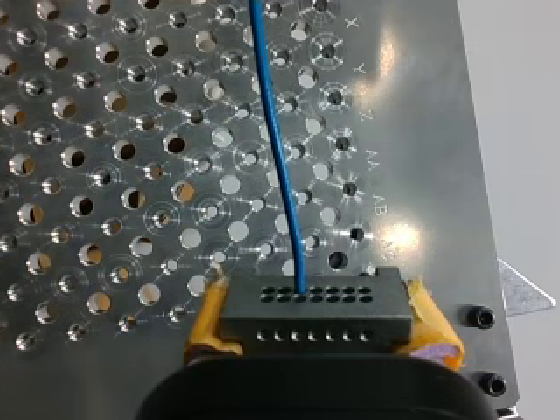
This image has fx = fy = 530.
Q1. Seen from the camera, which is farther off, the perforated table at (63, 175) or the black connector at (317, 303)? Reply in plain English.
A1. I think the perforated table.

Q2. In three-dimensional space, how far apart are the perforated table at (63, 175) and the black connector at (317, 303)? Reply in plain English.
A2. It's about 14.4 centimetres.

Q3. How far is the spot at pixel (95, 305) from me, looking through this camera? Reply in plain English.
A3. It's about 21.7 centimetres away.

Q4. Not the pixel distance, the real one: how far is the spot at pixel (371, 237) from the spot at pixel (503, 27)? Reply in plain English.
A4. It comes to 12.5 centimetres.

Q5. Is the spot at pixel (188, 160) less than 12 centimetres out from the lens? Answer yes or no.
A5. no

Q6. Depth reading at the spot at pixel (499, 352)? Reply in plain English.
A6. Close to 22.9 centimetres.

Q7. From this vantage point, how far off is the spot at pixel (503, 27)? Reply in plain English.
A7. About 25.5 centimetres.

